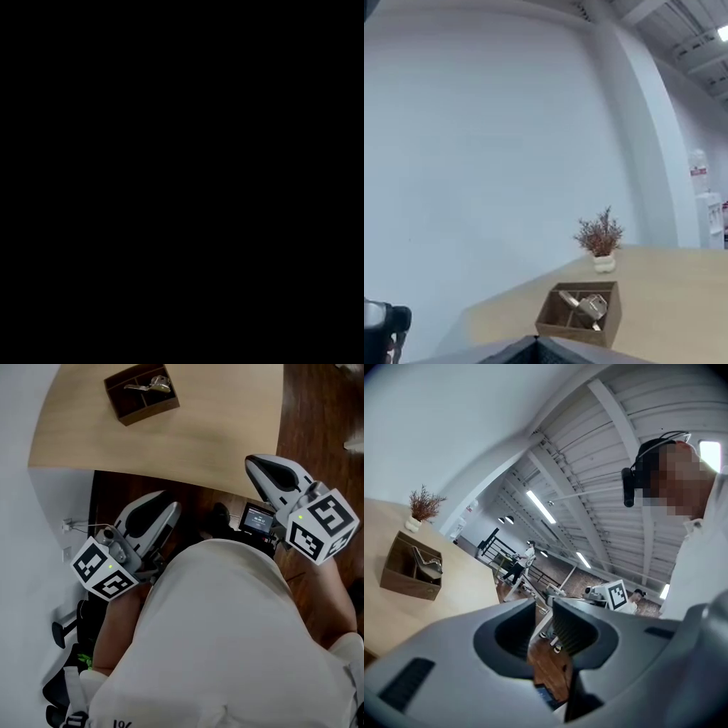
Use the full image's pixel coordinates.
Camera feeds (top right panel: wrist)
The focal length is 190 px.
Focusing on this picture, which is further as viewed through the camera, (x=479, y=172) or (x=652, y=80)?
(x=652, y=80)

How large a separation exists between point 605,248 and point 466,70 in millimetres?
1150

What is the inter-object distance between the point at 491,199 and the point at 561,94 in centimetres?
83.5

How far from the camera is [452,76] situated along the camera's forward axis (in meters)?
0.98

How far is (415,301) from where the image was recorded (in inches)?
24.65

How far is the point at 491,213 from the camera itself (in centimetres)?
89.4

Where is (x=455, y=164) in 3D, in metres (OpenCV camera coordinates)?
(-0.413, -0.094, 0.874)

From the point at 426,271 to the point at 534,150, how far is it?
80.8 cm

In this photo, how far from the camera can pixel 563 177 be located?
45.11 inches

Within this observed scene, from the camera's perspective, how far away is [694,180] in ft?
5.49

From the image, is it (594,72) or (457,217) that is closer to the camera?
(457,217)

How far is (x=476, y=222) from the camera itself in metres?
0.85

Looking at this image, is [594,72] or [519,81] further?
[594,72]

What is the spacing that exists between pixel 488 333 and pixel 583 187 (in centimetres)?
94.6

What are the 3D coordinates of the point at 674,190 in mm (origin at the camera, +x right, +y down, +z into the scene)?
(945, 17, 1325)

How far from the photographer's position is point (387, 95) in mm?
797

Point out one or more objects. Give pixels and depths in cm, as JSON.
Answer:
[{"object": "dried sprig", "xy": [602, 238], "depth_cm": 75.7}]

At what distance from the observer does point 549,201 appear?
1.06 meters
